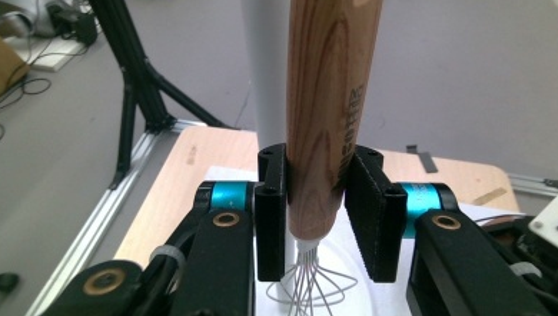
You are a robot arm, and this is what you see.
Operator: closer one? the spot at (x=191, y=130) / the spot at (x=241, y=110)
Use a full sentence.
Robot: Comparing how far the spot at (x=191, y=130) and the spot at (x=241, y=110) are from the camera, the nearer is the spot at (x=191, y=130).
Operator: Tell me how far into the scene the spot at (x=69, y=69) sits, measured from the camera. Report lengths in feet. Use a full sentence.
Robot: Seen from the camera, the spot at (x=69, y=69) lies at a depth of 5.6 ft.
Operator: So how far away from us is the spot at (x=180, y=10) in this picture? Report lengths in feet. Answer in a sentence.
Robot: The camera's distance to the spot at (x=180, y=10) comes out to 7.0 ft.
Operator: So how far away from us is the spot at (x=65, y=140) in this picture? Report lengths in feet. Use a full sentence.
Robot: The range from the camera to the spot at (x=65, y=140) is 4.6 ft.
Operator: Does the spot at (x=510, y=10) sit beyond the 10 ft mark from the camera?
Robot: no
Operator: Can you tell how far the spot at (x=89, y=30) is from the camera? Report lengths in feet. Use a full sentence.
Robot: From the lens, the spot at (x=89, y=30) is about 5.9 ft away.
